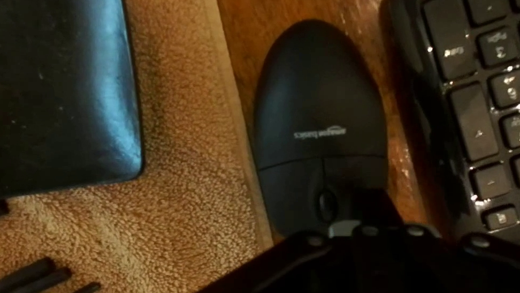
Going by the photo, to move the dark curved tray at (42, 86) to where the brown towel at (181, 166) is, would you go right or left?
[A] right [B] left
A
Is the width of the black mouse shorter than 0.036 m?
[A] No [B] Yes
A
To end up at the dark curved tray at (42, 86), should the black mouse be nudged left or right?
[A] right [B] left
B
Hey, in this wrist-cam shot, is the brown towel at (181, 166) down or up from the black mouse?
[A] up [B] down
B
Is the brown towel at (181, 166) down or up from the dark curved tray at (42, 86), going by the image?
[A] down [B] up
A
